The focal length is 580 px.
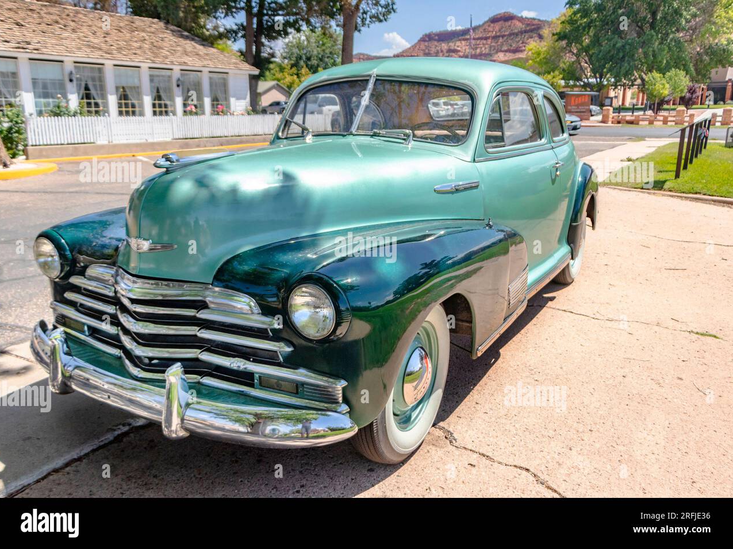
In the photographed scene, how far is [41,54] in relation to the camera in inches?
749

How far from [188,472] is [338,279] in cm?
125

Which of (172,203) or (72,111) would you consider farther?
(72,111)

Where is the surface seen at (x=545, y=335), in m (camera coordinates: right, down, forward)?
(1.33, 0.45, 4.32)

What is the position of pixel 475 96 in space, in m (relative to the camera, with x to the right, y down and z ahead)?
(0.67, -1.09, 3.56)

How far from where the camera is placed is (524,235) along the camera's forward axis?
152 inches

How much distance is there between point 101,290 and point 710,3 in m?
63.2

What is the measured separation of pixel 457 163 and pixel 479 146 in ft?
0.88

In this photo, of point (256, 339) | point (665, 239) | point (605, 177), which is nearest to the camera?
point (256, 339)

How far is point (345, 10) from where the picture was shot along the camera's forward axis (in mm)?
25827

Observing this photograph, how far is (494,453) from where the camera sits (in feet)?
9.35

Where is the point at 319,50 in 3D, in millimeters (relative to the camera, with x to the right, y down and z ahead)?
(-4734, -22488, 58305)

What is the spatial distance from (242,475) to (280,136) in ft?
8.10

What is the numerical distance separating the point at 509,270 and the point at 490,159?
28.8 inches

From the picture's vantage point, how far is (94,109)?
71.3 feet

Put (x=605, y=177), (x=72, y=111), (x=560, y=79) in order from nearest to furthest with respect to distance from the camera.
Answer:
1. (x=605, y=177)
2. (x=72, y=111)
3. (x=560, y=79)

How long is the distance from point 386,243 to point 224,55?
27203 mm

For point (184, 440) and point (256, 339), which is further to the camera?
point (184, 440)

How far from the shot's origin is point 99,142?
17.0m

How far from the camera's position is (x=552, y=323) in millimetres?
4549

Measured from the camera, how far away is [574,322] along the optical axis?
4.56 metres

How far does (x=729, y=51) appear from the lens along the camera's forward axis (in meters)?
53.1

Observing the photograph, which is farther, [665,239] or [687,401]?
[665,239]
